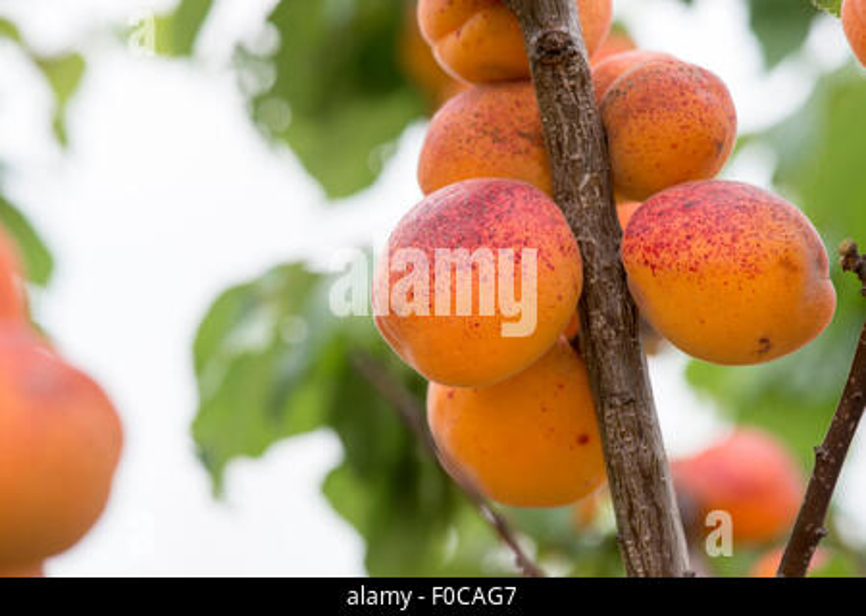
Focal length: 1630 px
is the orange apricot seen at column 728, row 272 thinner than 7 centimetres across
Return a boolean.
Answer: True
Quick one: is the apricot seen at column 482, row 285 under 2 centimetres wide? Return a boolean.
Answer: False
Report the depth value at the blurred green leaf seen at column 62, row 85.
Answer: About 65.5 centimetres
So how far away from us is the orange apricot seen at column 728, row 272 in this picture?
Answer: About 34.0 centimetres
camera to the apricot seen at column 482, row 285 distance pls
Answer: About 33.7 centimetres
